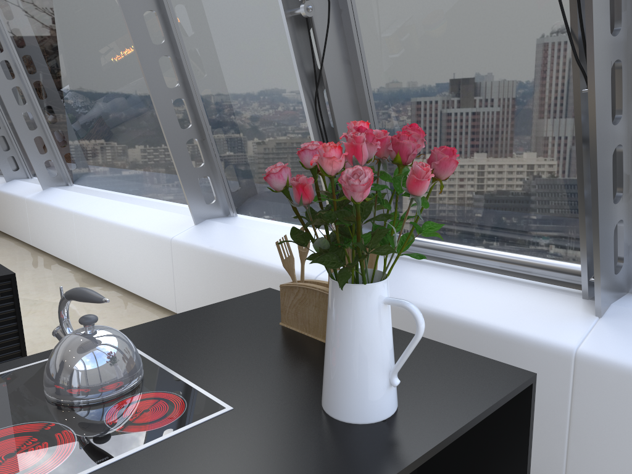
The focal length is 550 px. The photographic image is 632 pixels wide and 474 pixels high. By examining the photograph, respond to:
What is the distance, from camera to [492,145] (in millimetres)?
2417

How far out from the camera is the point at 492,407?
1157 millimetres

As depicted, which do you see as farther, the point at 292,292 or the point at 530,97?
the point at 530,97

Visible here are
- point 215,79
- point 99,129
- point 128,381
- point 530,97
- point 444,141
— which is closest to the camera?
point 128,381

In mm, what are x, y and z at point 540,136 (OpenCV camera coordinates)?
(922, -414, 2244)

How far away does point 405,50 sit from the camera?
99.2 inches

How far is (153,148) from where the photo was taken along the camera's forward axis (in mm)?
4758

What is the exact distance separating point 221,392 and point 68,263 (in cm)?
528

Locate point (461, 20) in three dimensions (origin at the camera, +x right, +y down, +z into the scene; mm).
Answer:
(604, -898, 2265)

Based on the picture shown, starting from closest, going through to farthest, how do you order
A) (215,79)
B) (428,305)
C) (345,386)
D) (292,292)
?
(345,386), (292,292), (428,305), (215,79)

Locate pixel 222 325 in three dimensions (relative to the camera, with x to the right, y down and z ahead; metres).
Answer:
(-0.28, 0.27, 1.65)

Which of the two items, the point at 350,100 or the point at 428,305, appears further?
the point at 350,100

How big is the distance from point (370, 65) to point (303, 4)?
17.8 inches

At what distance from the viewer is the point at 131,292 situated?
15.9 ft

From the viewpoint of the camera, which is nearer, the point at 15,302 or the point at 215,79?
the point at 15,302

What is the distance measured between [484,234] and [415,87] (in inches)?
30.7

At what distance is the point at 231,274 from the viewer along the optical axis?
3.49 m

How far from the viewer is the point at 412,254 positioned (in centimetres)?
110

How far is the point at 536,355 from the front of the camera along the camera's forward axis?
6.73 ft

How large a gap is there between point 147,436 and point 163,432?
0.03 m

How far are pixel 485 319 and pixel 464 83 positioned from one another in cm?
102

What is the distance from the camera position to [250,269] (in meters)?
3.32

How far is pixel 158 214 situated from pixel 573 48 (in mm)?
3581
